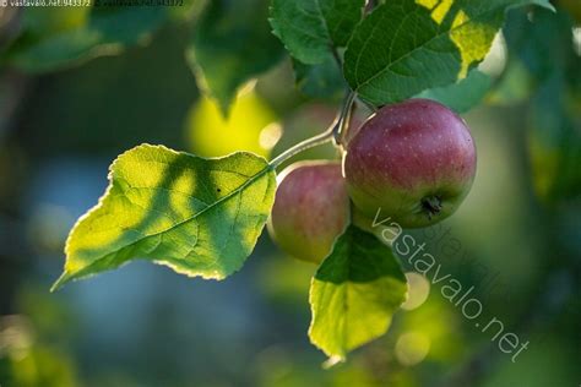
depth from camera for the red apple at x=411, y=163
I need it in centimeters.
around 60.2cm
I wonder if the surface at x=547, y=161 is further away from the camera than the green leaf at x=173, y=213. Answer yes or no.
yes
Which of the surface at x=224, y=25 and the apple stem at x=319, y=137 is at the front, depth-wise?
the apple stem at x=319, y=137
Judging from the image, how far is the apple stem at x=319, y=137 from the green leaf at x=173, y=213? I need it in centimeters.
around 9.6cm
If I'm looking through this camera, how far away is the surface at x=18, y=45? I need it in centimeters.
around 80.9cm
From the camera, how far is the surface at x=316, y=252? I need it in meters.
around 0.673m
